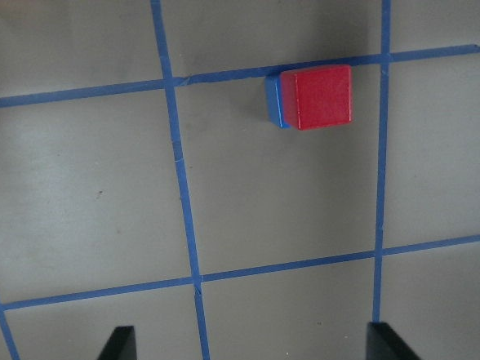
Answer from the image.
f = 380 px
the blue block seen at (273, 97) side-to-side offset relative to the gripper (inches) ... right 1.6
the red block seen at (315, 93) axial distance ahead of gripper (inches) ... 7.1
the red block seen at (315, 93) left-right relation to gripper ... right
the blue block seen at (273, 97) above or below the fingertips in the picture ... above
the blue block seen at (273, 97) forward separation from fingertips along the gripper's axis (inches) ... 9.5
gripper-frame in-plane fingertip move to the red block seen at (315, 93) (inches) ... right 2.7, up 5.1
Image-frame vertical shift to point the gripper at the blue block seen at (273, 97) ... up
